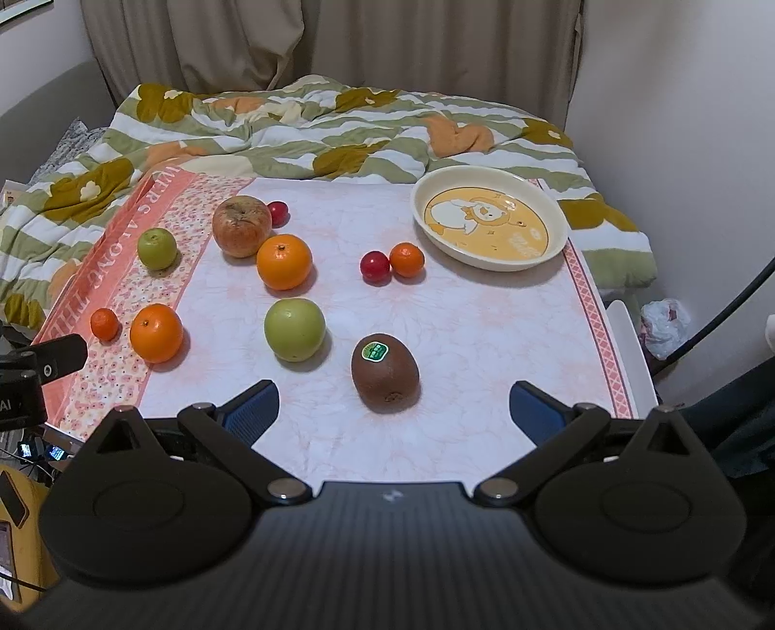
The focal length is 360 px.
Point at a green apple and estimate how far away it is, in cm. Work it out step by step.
Pixel: (294, 322)
Endpoints: (294, 298), (294, 361)
Apparent size = 361 - 298 = 63 px
Physical size ≈ 5.4 cm
Depth = focal length × physical size / apparent size = 360 × 5.4 / 63 = 30.9 cm
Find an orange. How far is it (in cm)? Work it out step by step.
Pixel: (284, 259)
Endpoints: (256, 262), (312, 262)
Apparent size = 312 - 256 = 56 px
Physical size ≈ 5.7 cm
Depth = focal length × physical size / apparent size = 360 × 5.7 / 56 = 36.6 cm
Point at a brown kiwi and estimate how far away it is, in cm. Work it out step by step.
Pixel: (386, 375)
Endpoints: (352, 379), (416, 363)
Apparent size = √((416 - 352)² + (379 - 363)²) = 66 px
Physical size ≈ 5.2 cm
Depth = focal length × physical size / apparent size = 360 × 5.2 / 66 = 28.4 cm
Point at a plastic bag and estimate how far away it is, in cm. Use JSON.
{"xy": [666, 320], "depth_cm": 68.9}
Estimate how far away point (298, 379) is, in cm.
30.7
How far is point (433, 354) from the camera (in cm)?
32.9
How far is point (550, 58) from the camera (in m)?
1.17
